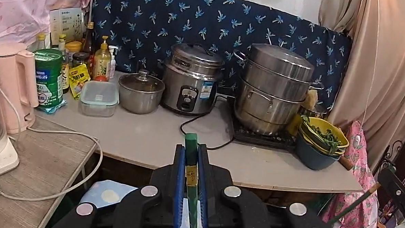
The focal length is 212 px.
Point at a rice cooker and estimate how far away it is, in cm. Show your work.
Location: (190, 81)
Opposite edges: (163, 73), (217, 87)
Apparent size = sqrt((217 - 163)**2 + (87 - 73)**2) = 56 px
True size ~ 22.8 cm
Distance from the camera = focal length * true size / apparent size = 212 * 22.8 / 56 = 86.3 cm
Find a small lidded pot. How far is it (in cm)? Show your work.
Location: (141, 88)
Opposite edges: (140, 69), (143, 114)
Apparent size = sqrt((143 - 140)**2 + (114 - 69)**2) = 45 px
True size ~ 17.4 cm
Distance from the camera = focal length * true size / apparent size = 212 * 17.4 / 45 = 82.0 cm
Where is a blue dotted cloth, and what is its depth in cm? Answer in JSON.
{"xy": [108, 191], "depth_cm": 48.9}
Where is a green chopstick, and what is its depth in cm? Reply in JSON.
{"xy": [192, 201], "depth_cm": 11.4}
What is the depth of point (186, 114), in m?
0.87
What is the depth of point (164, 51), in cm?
107.2
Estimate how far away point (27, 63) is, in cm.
41.0
